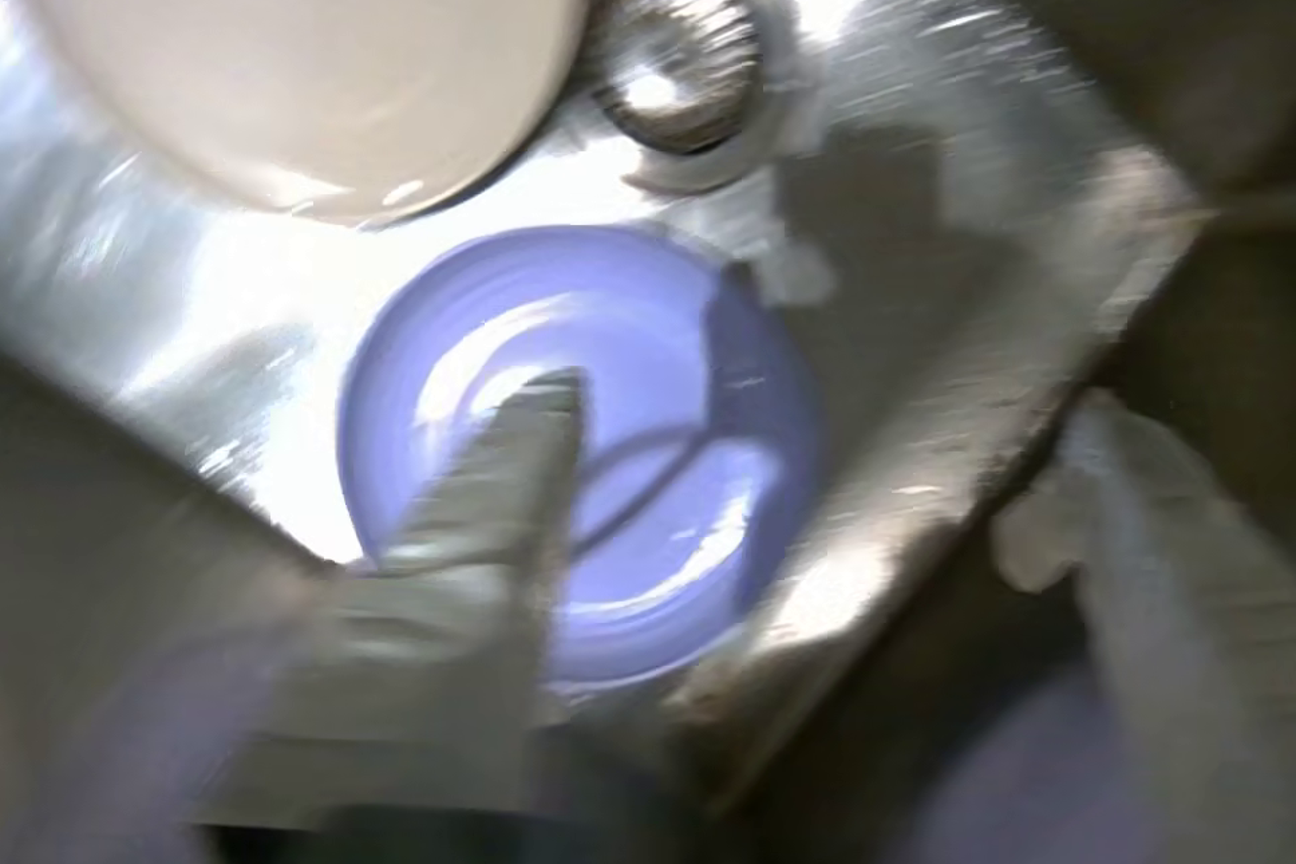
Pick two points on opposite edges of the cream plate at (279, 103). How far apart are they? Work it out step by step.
Physical size ≈ 17.1 cm
Endpoints: (83, 103), (553, 103)
Size in pixels = 553 − 83 = 470 px
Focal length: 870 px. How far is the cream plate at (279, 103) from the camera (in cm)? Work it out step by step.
Depth = focal length × physical size / size in pixels = 870 × 17.1 / 470 = 31.7 cm
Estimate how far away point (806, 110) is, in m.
0.38
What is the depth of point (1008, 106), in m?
0.39
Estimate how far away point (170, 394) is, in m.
0.35
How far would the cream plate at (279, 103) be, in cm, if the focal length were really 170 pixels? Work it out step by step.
Depth = focal length × physical size / size in pixels = 170 × 17.1 / 470 = 6.2 cm
